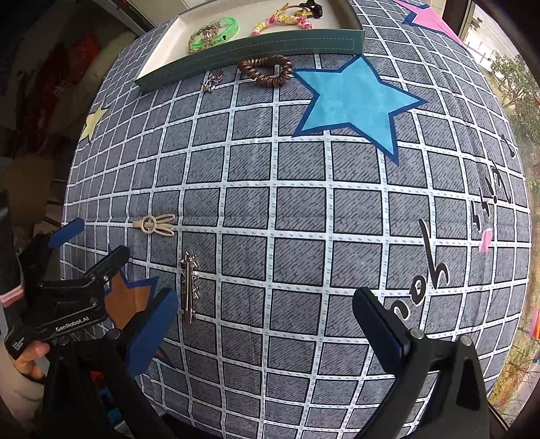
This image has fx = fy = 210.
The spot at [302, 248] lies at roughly 15.0 cm from the camera.
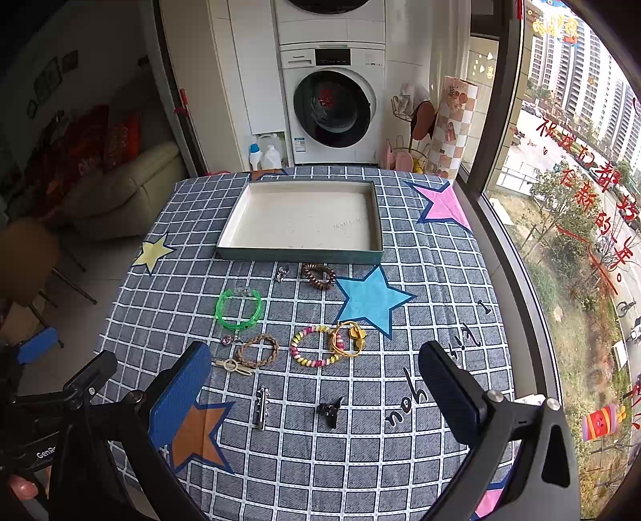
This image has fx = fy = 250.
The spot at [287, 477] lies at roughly 23.4 cm from the camera.
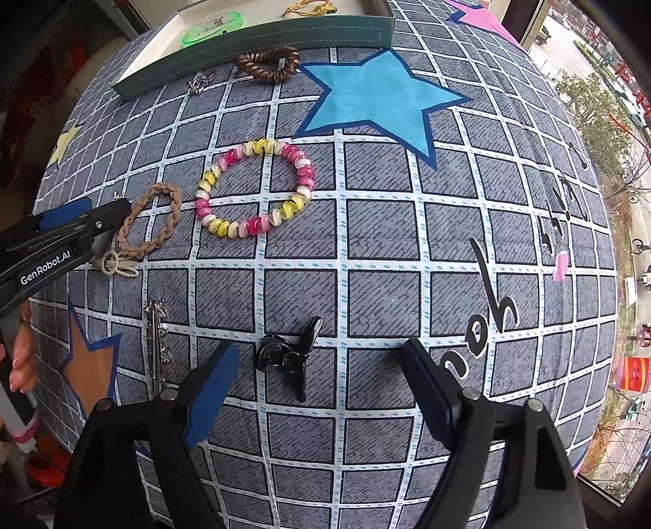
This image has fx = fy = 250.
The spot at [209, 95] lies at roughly 15.4 cm from the camera.
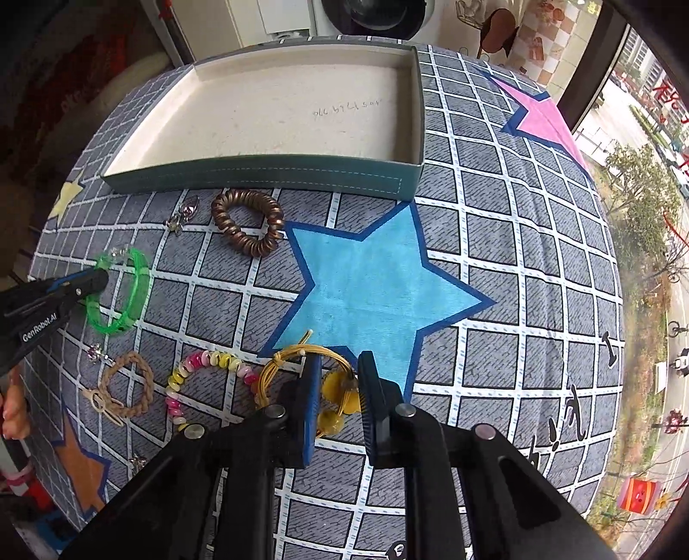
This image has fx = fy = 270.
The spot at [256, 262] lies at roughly 16.2 cm from the camera.
